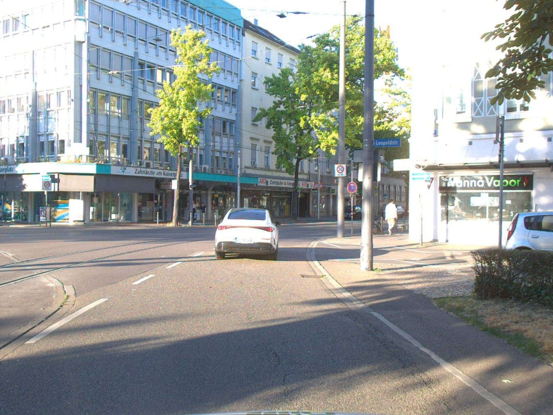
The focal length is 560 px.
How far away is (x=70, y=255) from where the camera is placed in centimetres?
1654

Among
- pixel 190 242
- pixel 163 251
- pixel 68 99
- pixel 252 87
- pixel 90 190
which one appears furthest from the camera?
pixel 252 87

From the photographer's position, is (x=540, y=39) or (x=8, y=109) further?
(x=8, y=109)

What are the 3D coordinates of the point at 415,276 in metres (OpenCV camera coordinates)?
(3.22, 1.52, 13.03)

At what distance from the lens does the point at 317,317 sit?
7.96m

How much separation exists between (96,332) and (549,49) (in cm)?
617

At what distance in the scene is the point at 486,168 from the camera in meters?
24.6

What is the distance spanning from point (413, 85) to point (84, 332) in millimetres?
22575

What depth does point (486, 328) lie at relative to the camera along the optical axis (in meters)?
7.27

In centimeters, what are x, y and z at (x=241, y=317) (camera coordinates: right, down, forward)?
(-49, 146, 771)

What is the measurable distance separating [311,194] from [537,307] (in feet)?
196

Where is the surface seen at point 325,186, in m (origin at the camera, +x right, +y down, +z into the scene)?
(6.32, -2.54, 73.03)

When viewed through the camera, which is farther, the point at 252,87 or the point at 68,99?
the point at 252,87

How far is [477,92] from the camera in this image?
24.4 m

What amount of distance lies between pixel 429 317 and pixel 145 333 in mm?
3909

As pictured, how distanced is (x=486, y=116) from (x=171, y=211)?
2893 centimetres

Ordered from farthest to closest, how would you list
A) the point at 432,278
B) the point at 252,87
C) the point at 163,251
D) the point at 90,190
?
the point at 252,87 > the point at 90,190 > the point at 163,251 > the point at 432,278

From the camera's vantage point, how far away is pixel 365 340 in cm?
663

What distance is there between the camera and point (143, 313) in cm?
792

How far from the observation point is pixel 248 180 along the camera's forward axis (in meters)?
52.3

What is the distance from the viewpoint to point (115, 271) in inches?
504

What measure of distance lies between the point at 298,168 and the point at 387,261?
1904 inches

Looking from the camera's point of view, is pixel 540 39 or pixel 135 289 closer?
pixel 540 39
